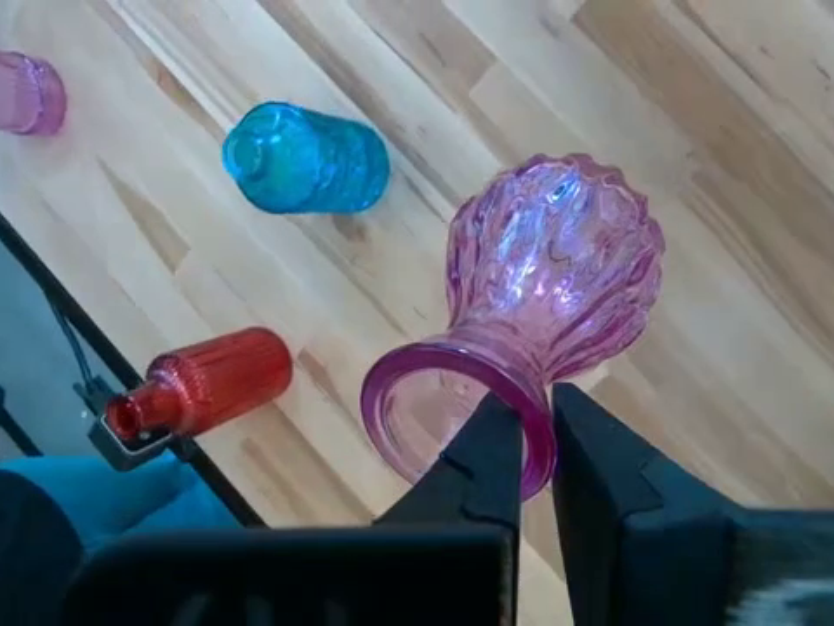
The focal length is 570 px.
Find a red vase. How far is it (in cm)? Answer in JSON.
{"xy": [223, 374], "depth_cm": 38.2}
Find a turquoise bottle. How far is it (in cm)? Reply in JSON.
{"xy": [304, 157], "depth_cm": 31.1}
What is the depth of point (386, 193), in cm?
39.3
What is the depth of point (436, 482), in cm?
6.7
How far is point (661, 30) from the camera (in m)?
0.321
